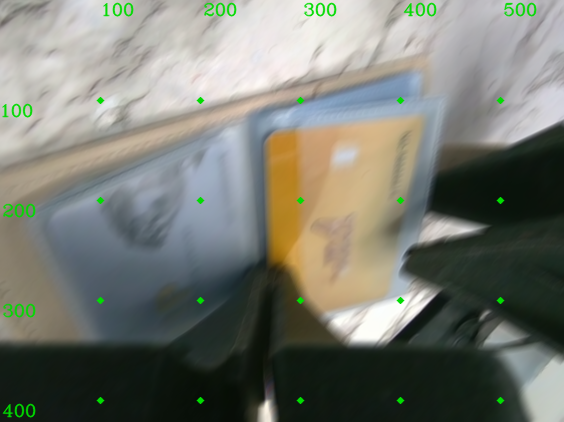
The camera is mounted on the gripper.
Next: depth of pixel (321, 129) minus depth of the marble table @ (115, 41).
0.03 metres
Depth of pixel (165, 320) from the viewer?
0.12 metres
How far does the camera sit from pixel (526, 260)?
0.12 metres
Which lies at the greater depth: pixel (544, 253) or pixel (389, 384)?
Pixel (544, 253)
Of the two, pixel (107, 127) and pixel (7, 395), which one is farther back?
Pixel (107, 127)
